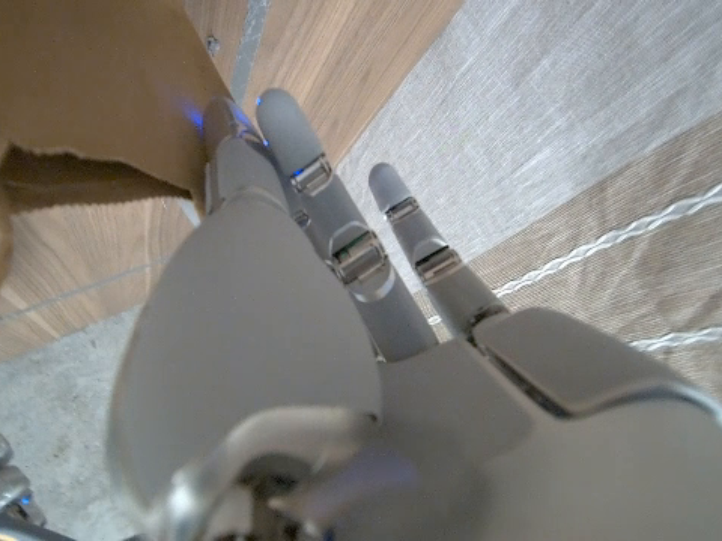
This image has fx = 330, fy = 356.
what depth is the spot at (621, 69) at

The spot at (621, 69) sits about 33.2 cm away.

what depth is the spot at (650, 274) at

The spot at (650, 274) sits about 36.7 cm away.

what depth is the spot at (621, 221) at

The spot at (621, 221) sits about 36.9 cm away.

what depth is the spot at (14, 323) at

The spot at (14, 323) sits about 44.5 cm away.

what depth is the spot at (361, 104) at

The spot at (361, 104) sits about 47.3 cm away.

what depth is the spot at (662, 74) at

The spot at (662, 74) sits about 31.5 cm away.

I'd like the distance from the camera to the spot at (427, 56).

44.9 cm.

